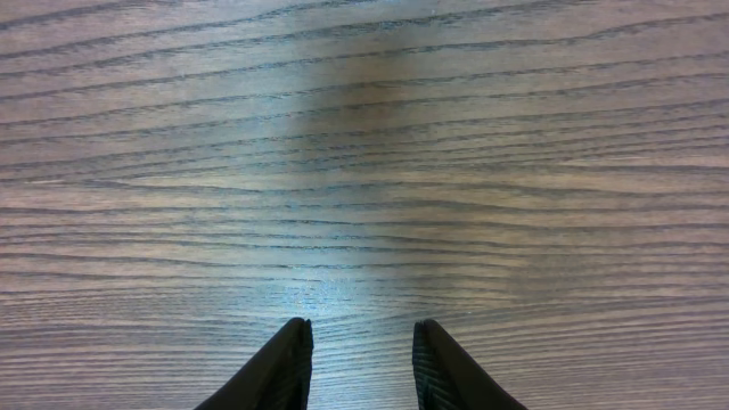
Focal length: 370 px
Operator: Pick the farther one: the surface at [340, 232] or the surface at [74, 383]. Reply in plain English.
Robot: That's the surface at [74, 383].
Operator: How far away does the surface at [355, 280] sit from the point where this was shot? Answer in cm. Reply in plain English.
Robot: Approximately 16.9 centimeters.
Operator: Checking: how far is the surface at [310, 227] from my camera right now? Answer in cm. Reply in plain English.
Robot: 15.7 centimeters.
Operator: I need to know if the surface at [498, 116] is closer than 20 centimeters to the camera.
Robot: yes
Operator: More than 28 centimeters between the camera and the surface at [231, 140]?
Robot: no
